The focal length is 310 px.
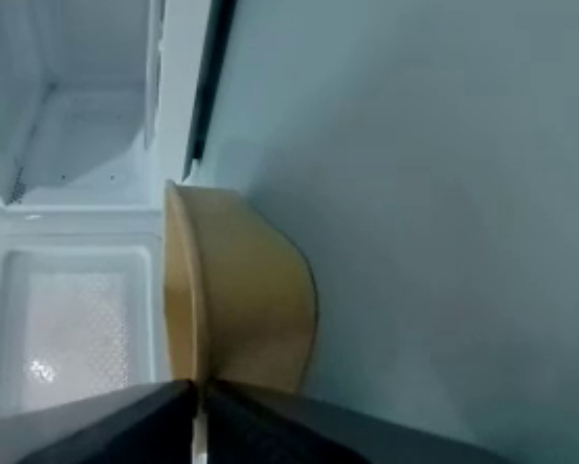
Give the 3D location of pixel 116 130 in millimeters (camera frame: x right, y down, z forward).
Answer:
(-247, -152, 399)

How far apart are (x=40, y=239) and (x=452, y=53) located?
0.369 m

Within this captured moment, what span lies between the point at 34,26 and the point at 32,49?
0.034 metres

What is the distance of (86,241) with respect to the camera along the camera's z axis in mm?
293

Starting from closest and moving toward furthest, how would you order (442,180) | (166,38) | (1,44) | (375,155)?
(442,180)
(375,155)
(166,38)
(1,44)

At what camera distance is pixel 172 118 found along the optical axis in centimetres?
24.4

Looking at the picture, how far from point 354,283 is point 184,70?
19.5cm

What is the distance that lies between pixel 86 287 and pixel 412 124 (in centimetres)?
32.8

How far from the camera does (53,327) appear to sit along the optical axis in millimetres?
252

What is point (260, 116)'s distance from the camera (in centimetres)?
17.4

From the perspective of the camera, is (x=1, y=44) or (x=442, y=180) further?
(x=1, y=44)

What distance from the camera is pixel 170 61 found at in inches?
7.89

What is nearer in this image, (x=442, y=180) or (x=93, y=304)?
(x=442, y=180)

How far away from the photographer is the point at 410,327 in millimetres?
90

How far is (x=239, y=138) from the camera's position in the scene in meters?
0.207

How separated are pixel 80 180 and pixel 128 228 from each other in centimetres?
9.8

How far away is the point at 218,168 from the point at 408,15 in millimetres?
196

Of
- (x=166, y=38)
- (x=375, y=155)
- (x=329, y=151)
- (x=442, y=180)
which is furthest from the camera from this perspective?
(x=166, y=38)

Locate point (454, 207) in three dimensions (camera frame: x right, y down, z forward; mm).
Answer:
(41, -6, 77)

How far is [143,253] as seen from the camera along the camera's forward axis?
0.319 m

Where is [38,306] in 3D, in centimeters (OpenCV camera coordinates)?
(-25.2, 8.0, 25.2)

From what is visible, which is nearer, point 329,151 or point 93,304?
point 329,151

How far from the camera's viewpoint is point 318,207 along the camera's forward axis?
130 mm
